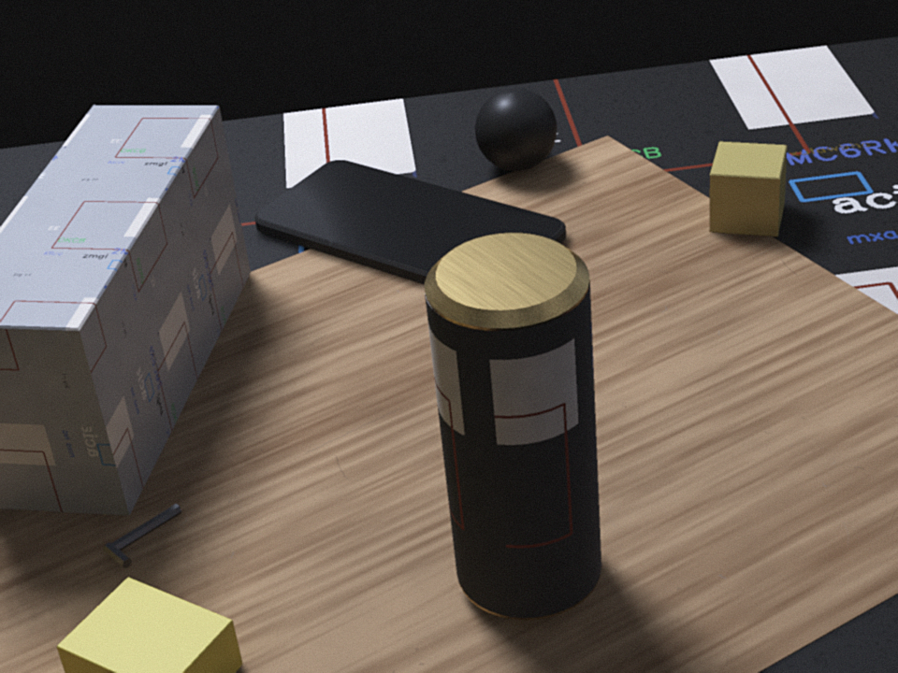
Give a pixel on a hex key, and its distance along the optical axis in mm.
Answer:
(138,534), 609 mm

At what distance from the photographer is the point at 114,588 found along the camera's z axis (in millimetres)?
590

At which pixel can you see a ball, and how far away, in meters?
(515, 129), 0.794 meters

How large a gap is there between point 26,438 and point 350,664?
0.161 meters

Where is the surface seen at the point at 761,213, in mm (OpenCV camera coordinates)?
(149, -58, 744)

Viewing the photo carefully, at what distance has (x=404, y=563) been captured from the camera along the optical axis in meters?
0.587

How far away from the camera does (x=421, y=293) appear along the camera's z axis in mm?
736

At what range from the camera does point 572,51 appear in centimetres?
110.1

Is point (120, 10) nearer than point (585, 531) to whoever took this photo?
No

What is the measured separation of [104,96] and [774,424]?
0.615 metres

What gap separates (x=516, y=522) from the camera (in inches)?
20.72

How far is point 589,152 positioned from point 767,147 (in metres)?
0.111

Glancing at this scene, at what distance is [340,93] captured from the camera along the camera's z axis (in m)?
1.101

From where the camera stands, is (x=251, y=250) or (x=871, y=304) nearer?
(x=871, y=304)

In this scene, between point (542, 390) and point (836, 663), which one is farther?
point (836, 663)

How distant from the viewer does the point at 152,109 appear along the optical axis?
71.2 cm

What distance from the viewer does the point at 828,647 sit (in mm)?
536

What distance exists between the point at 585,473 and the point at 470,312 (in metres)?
0.080

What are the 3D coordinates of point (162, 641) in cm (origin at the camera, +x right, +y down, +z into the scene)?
(-9.8, 10.4, 53.4)
